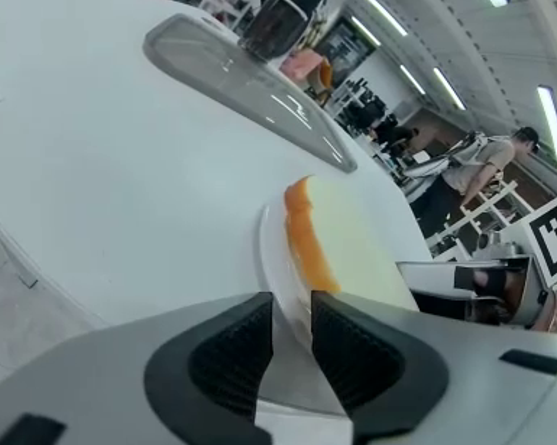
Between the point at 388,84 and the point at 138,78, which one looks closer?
the point at 138,78

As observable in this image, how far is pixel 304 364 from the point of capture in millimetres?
112

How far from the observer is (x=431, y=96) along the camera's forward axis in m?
3.775

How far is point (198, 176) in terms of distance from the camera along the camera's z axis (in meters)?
0.137

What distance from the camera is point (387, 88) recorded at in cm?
406.5

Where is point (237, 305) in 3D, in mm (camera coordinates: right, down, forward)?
(-18, 37, 96)

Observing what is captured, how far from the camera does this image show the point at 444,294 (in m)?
0.165

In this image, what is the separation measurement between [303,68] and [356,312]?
2.412 meters

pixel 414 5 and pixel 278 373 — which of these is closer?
pixel 278 373

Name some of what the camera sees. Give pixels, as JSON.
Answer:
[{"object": "bread", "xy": [339, 253]}]

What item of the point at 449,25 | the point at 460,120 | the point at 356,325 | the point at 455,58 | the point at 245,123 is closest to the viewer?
the point at 356,325

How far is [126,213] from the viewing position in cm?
9.4

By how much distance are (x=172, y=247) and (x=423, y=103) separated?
5.825 m

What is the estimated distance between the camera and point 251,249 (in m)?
0.136

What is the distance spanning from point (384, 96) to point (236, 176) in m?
5.463

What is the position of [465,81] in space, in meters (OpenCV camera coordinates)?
(3.630, -2.592, 2.833)

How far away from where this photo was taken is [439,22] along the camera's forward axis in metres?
2.088

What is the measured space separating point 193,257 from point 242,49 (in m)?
0.449
